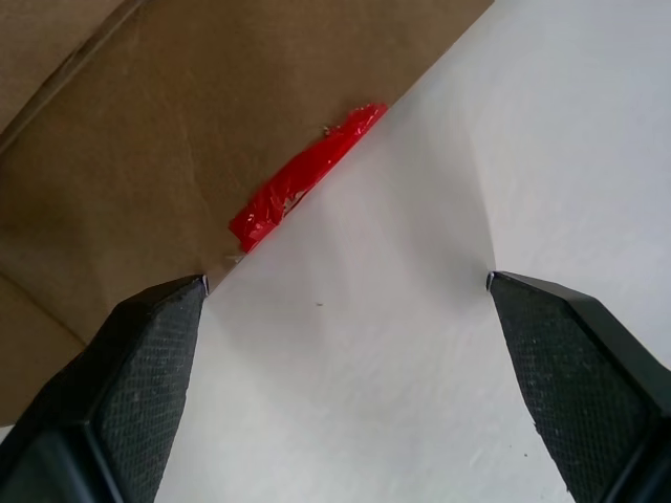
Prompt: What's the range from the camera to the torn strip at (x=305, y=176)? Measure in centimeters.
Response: I'd estimate 10.2 cm.

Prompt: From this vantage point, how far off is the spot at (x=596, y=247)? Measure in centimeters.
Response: Roughly 10.7 cm.

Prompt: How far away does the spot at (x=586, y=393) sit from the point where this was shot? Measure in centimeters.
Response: Around 6.5 cm.

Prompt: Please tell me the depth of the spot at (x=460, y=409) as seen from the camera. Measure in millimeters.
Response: The depth is 108 mm.

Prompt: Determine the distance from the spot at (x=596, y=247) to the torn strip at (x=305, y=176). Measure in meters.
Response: approx 0.078 m

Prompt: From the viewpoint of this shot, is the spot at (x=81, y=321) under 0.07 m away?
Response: No.

